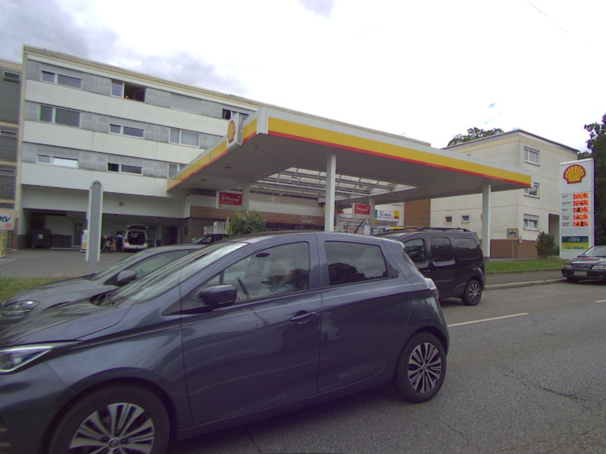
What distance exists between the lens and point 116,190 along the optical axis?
27.5 metres

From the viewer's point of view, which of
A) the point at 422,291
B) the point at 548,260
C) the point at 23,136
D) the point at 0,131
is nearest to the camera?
the point at 422,291

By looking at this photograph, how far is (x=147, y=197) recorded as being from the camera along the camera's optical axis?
29864 millimetres

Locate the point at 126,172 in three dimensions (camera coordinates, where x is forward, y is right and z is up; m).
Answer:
(27.81, -13.06, 3.89)

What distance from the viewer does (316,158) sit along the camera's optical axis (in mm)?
17876

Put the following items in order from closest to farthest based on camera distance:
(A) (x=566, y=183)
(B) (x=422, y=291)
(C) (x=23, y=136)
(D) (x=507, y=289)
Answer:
(B) (x=422, y=291), (D) (x=507, y=289), (A) (x=566, y=183), (C) (x=23, y=136)

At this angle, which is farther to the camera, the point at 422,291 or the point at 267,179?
the point at 267,179

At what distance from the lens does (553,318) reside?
23.2 ft

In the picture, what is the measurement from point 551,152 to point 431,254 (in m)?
36.6

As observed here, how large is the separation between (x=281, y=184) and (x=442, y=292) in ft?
79.0

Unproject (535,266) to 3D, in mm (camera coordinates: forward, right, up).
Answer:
(17841, 11236, -1862)

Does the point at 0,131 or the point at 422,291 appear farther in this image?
the point at 0,131

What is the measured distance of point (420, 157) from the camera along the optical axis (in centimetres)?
1666

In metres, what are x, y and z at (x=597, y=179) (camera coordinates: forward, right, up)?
(41.05, 32.86, 5.09)

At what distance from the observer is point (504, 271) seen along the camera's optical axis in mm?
16097

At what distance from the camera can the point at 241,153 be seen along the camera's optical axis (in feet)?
56.8

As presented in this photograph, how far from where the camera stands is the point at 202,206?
2869 cm

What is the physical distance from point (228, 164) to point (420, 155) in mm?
9656

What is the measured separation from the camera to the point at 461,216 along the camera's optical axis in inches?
1349

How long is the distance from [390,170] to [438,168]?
2.45m

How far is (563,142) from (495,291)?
30.5 metres

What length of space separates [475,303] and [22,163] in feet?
92.4

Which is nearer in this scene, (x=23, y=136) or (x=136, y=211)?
(x=23, y=136)
